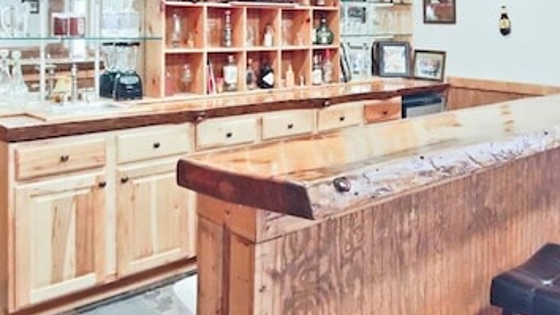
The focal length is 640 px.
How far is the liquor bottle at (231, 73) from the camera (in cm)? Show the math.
Edges: (230, 55), (231, 91)
True span: about 24.0 cm
Span in pixels = sqrt((231 - 230)^2 + (91 - 55)^2) = 36 px
Distance from the camera = focal length * true span / span in pixels = 640 * 24.0 / 36 = 426.7 cm
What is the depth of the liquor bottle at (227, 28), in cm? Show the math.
Edges: (227, 10), (227, 47)
True span: about 24.4 cm
Span in pixels = 47 - 10 = 37 px
Distance from the camera = focal length * true span / span in pixels = 640 * 24.4 / 37 = 422.1 cm
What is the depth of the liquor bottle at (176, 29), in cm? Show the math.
Edges: (174, 11), (177, 47)
True span: about 23.1 cm
Span in pixels = sqrt((177 - 174)^2 + (47 - 11)^2) = 36 px
Distance from the camera = focal length * true span / span in pixels = 640 * 23.1 / 36 = 410.7 cm
